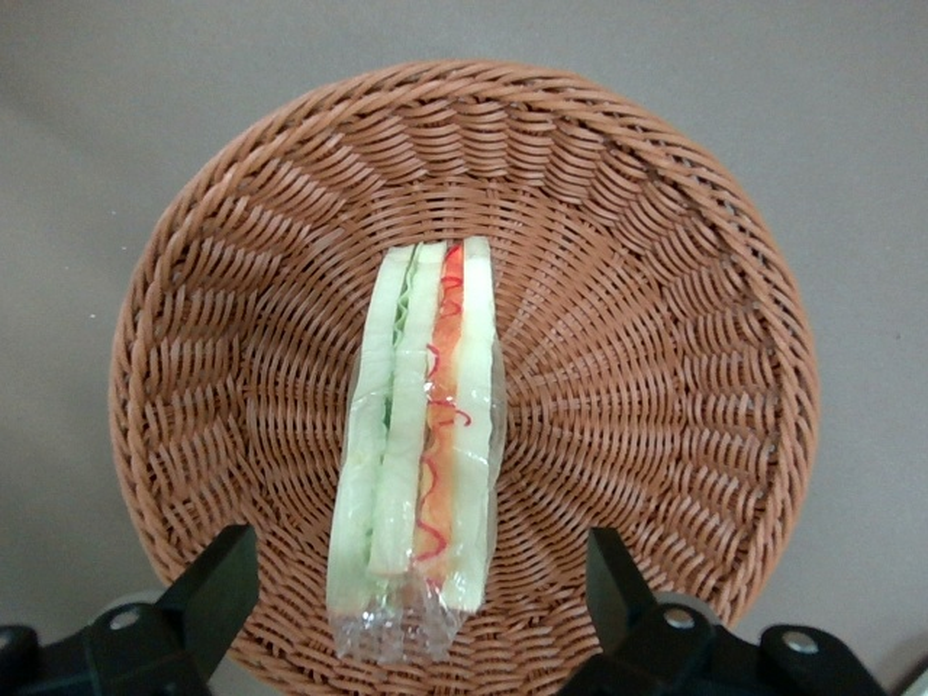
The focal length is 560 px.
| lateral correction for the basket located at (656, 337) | right |
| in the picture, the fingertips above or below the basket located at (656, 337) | below |
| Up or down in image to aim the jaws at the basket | up |
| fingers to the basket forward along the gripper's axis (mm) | 109 |
